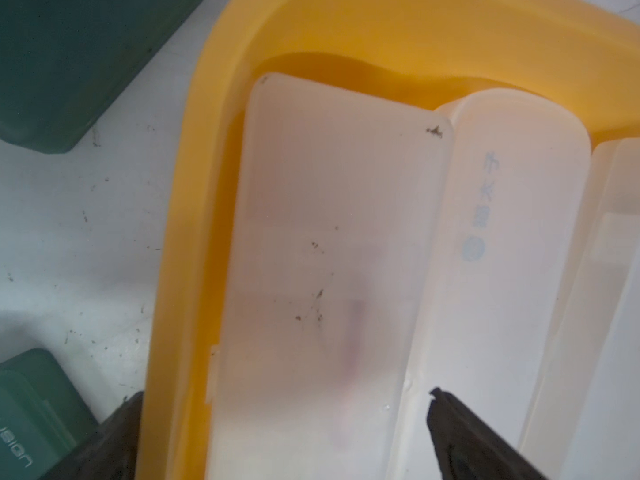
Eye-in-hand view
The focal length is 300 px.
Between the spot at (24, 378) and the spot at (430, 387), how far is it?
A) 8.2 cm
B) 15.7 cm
B
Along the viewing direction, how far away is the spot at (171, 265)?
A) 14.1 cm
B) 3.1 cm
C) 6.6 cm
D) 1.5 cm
C
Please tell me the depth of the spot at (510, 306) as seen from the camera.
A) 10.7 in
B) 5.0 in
B
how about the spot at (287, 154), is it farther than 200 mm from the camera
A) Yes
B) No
B
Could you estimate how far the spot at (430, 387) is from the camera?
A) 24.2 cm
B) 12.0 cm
B
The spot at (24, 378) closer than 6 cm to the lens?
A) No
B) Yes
A
